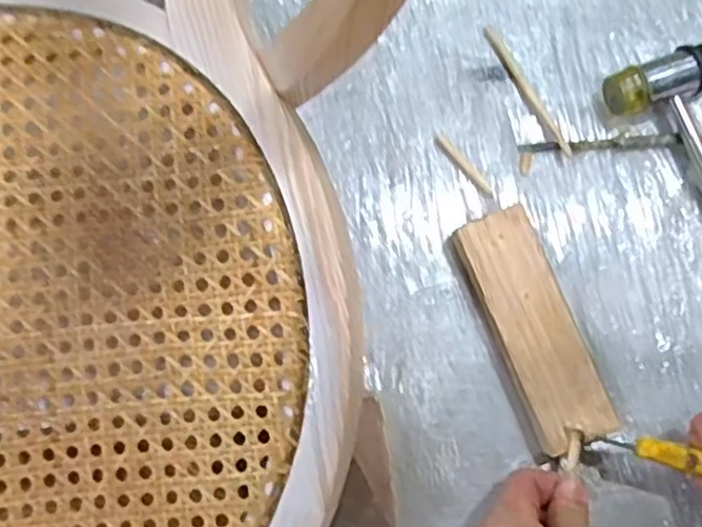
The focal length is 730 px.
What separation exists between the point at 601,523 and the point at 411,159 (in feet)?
0.915

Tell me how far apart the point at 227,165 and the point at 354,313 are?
0.108 m

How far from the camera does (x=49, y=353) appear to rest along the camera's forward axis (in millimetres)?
413

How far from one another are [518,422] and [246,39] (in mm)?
306

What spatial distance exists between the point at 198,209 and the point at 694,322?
1.141 ft

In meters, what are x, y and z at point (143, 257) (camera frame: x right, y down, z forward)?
(-0.115, -0.004, 0.412)

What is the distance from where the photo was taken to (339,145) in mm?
537

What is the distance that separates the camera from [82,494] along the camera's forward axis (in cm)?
41.1

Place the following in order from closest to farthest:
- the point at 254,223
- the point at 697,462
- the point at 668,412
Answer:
1. the point at 254,223
2. the point at 697,462
3. the point at 668,412

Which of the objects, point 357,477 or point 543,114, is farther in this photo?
point 543,114

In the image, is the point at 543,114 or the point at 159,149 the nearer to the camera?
the point at 159,149

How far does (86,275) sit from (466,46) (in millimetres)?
324

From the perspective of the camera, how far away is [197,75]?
416 millimetres

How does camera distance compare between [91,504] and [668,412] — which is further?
[668,412]

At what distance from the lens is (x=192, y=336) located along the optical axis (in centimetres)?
40.6

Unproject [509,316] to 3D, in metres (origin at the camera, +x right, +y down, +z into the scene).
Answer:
(0.105, 0.034, 0.487)

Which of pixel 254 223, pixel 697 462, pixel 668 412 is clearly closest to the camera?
pixel 254 223

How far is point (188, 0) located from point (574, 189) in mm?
298

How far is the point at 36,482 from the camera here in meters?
0.413

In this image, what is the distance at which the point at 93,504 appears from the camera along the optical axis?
0.410 metres

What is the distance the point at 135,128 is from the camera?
0.416 m

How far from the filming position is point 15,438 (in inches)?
16.30

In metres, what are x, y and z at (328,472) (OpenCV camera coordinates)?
(-0.012, 0.109, 0.393)
